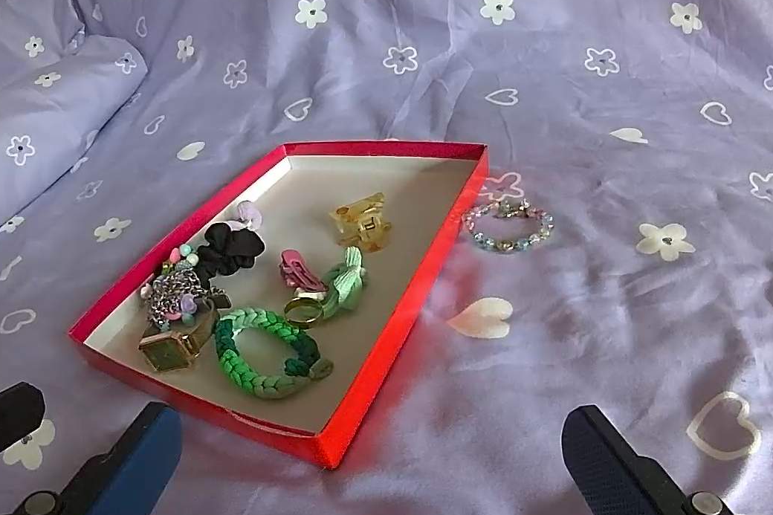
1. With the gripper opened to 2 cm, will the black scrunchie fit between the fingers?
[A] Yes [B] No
B
